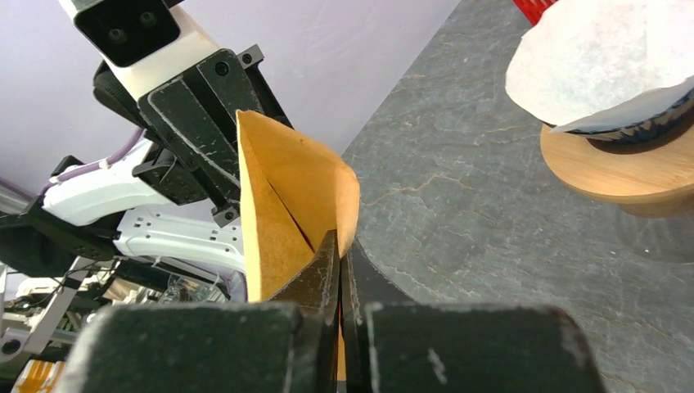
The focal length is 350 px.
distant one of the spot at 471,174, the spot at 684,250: The spot at 471,174.
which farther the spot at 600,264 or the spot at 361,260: The spot at 600,264.
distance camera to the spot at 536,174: 42.2 centimetres.
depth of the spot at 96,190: 38.1 centimetres.
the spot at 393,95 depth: 75.0 centimetres.
